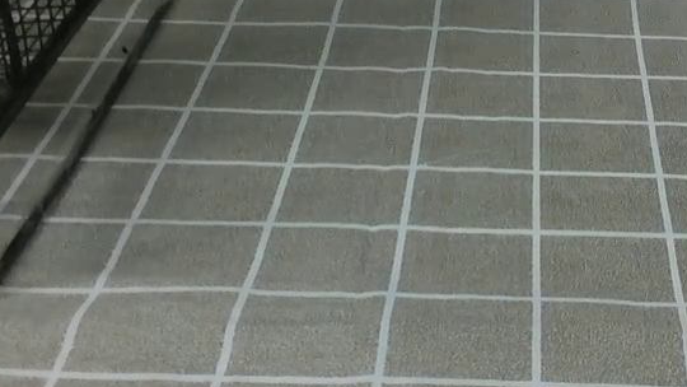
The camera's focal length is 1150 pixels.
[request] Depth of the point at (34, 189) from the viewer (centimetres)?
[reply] Its depth is about 44.7 cm.
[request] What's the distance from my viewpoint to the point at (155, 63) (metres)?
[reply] About 0.528 m from the camera.
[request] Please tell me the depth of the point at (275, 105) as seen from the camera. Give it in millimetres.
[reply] 493 mm.
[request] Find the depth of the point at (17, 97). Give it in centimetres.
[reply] Somewhere near 42.5 cm.
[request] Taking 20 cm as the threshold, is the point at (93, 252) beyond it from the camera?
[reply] yes
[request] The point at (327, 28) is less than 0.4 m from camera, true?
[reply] no
